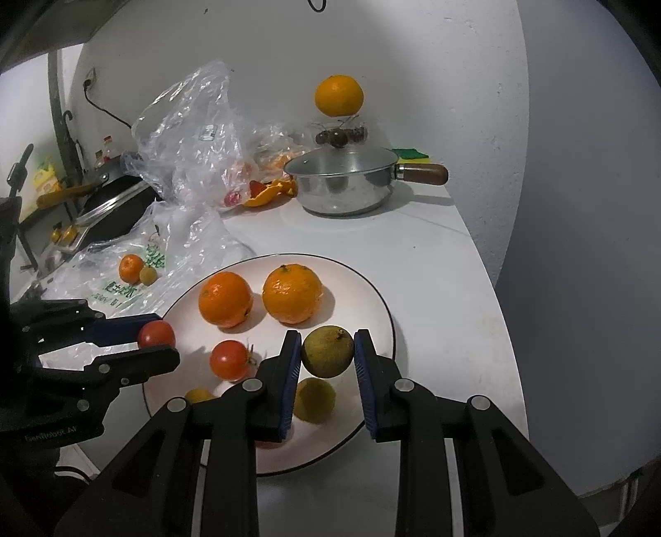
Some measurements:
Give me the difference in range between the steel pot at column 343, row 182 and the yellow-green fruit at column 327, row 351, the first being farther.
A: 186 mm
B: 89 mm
A
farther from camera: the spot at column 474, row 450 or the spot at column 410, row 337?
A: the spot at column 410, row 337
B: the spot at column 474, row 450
A
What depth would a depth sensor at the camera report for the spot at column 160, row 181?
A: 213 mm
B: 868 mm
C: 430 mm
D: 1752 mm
C
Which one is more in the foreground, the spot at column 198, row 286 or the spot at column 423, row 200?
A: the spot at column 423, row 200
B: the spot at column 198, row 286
B
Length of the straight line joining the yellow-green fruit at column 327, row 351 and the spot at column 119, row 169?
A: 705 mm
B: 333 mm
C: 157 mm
A
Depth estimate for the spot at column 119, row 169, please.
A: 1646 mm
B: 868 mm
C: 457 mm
C
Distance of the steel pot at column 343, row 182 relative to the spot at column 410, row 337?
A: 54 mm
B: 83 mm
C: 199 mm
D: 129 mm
C
